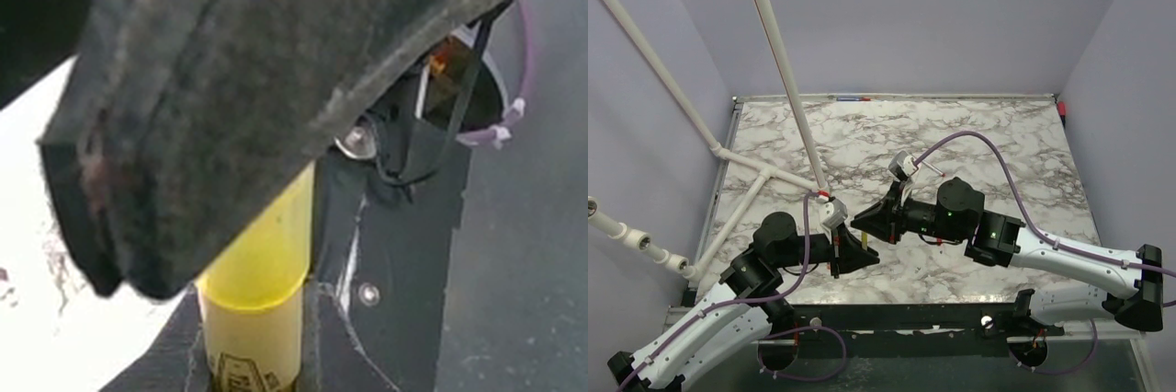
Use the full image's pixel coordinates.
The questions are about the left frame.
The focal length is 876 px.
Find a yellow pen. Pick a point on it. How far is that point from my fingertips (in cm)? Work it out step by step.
Where the fingertips would meet: at (268, 302), depth ≈ 14.9 cm
Yellow pen: at (252, 355), depth ≈ 9.8 cm
Forward = object depth - fingertip depth = 9.8 - 14.9 = -5.1 cm
Right of the fingertips ≈ 0.1 cm
Down from the fingertips ≈ 0.0 cm
Total distance = √(forward² + right² + down²) = √((-5.1)² + 0.1² + 0.0²) = 5.1 cm
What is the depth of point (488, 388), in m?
0.47
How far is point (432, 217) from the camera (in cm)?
51.3
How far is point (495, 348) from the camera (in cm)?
48.5
